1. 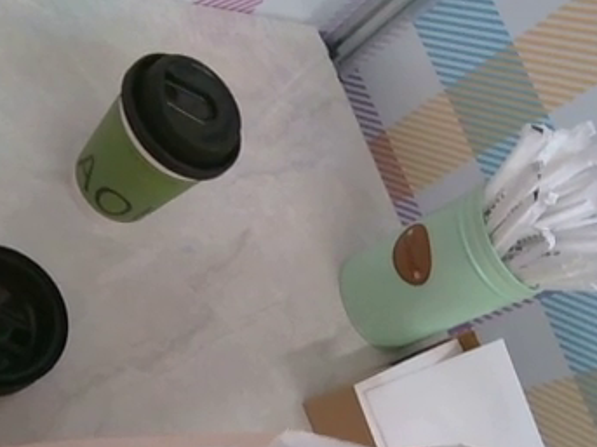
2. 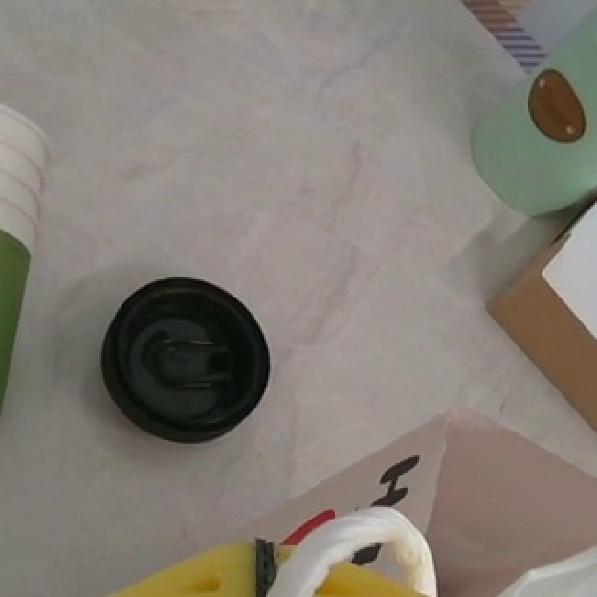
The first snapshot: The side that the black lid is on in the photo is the left.
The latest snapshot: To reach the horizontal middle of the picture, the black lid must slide right.
